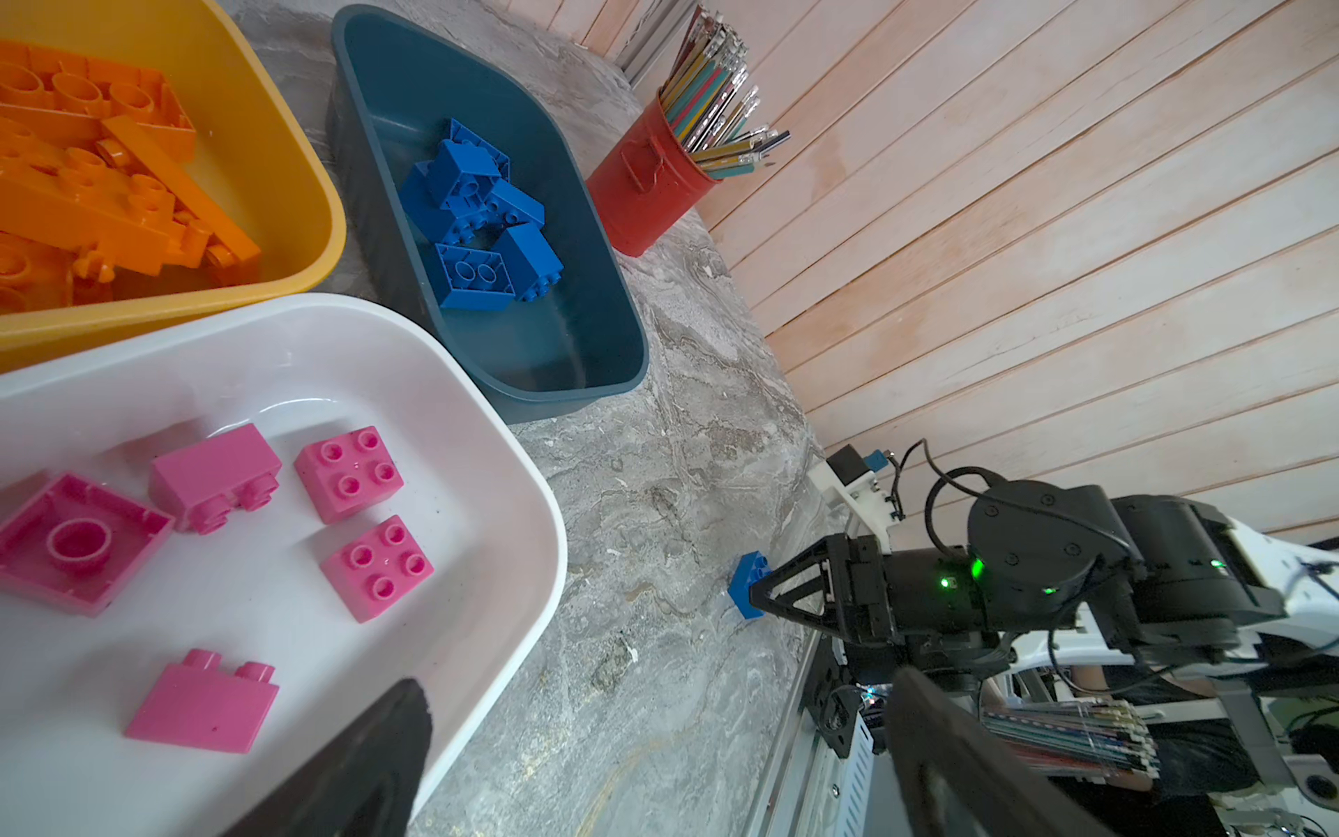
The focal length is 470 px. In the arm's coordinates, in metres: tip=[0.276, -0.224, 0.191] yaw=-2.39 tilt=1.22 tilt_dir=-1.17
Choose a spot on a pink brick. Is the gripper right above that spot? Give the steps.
Pink brick: at (346, 466)
Spot straight below the gripper: (370, 748)
Gap right in the image ≈ -0.049 m
Gap up in the image ≈ 0.100 m
Image right, in the arm's axes = (cos(yaw), sin(yaw)) = (cos(-2.39), sin(-2.39)) = (-0.731, -0.683)
Image up, in the arm's axes = (-sin(yaw), cos(yaw)) = (0.683, -0.731)
Move = gap right × image right + gap up × image up = -0.049 × (-0.731, -0.683) + 0.100 × (0.683, -0.731) = (0.104, -0.040) m
Target = tip + move = (0.276, -0.224) + (0.104, -0.040) = (0.380, -0.264) m
Length of the move = √(0.104² + (-0.040)²) = 0.111 m
Lined up (within 0.02 m)? 0.111 ≥ 0.02, so no
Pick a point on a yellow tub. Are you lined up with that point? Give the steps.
Yellow tub: at (258, 169)
Spot straight below the gripper: (370, 748)
Gap right in the image ≈ -0.129 m
Gap up in the image ≈ 0.206 m
Image right, in the arm's axes = (cos(yaw), sin(yaw)) = (cos(-2.39), sin(-2.39)) = (-0.731, -0.683)
Image up, in the arm's axes = (-sin(yaw), cos(yaw)) = (0.683, -0.731)
Move = gap right × image right + gap up × image up = -0.129 × (-0.731, -0.683) + 0.206 × (0.683, -0.731) = (0.235, -0.062) m
Target = tip + move = (0.276, -0.224) + (0.235, -0.062) = (0.511, -0.286) m
Length of the move = √(0.235² + (-0.062)²) = 0.243 m
Lined up (within 0.02 m)? 0.243 ≥ 0.02, so no
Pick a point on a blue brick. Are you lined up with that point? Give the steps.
Blue brick: at (532, 263)
Spot straight below the gripper: (370, 748)
Gap right in the image ≈ 0.010 m
Gap up in the image ≈ 0.274 m
Image right, in the arm's axes = (cos(yaw), sin(yaw)) = (cos(-2.39), sin(-2.39)) = (-0.731, -0.683)
Image up, in the arm's axes = (-sin(yaw), cos(yaw)) = (0.683, -0.731)
Move = gap right × image right + gap up × image up = 0.010 × (-0.731, -0.683) + 0.274 × (0.683, -0.731) = (0.180, -0.207) m
Target = tip + move = (0.276, -0.224) + (0.180, -0.207) = (0.456, -0.431) m
Length of the move = √(0.180² + (-0.207)²) = 0.274 m
Lined up (within 0.02 m)? 0.274 ≥ 0.02, so no
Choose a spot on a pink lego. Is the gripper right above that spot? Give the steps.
Pink lego: at (202, 710)
Spot straight below the gripper: (370, 748)
Gap right in the image ≈ -0.062 m
Gap up in the image ≈ 0.006 m
Image right, in the arm's axes = (cos(yaw), sin(yaw)) = (cos(-2.39), sin(-2.39)) = (-0.731, -0.683)
Image up, in the arm's axes = (-sin(yaw), cos(yaw)) = (0.683, -0.731)
Move = gap right × image right + gap up × image up = -0.062 × (-0.731, -0.683) + 0.006 × (0.683, -0.731) = (0.049, 0.038) m
Target = tip + move = (0.276, -0.224) + (0.049, 0.038) = (0.325, -0.186) m
Length of the move = √(0.049² + 0.038²) = 0.062 m
Lined up (within 0.02 m)? 0.062 ≥ 0.02, so no
